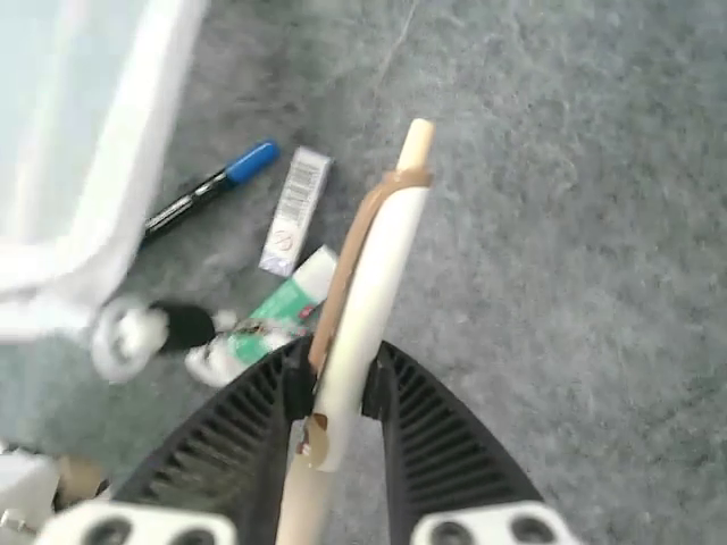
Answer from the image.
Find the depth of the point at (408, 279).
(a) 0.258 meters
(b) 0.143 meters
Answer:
(a) 0.258 meters
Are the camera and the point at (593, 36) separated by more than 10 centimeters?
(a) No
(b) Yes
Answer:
(b) Yes
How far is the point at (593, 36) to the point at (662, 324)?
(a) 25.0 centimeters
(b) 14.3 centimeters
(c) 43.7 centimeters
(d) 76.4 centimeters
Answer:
(b) 14.3 centimeters
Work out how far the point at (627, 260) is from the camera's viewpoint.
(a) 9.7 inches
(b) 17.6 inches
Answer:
(a) 9.7 inches
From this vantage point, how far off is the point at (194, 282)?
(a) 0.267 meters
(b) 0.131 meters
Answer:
(a) 0.267 meters
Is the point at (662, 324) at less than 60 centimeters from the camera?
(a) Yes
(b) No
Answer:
(a) Yes
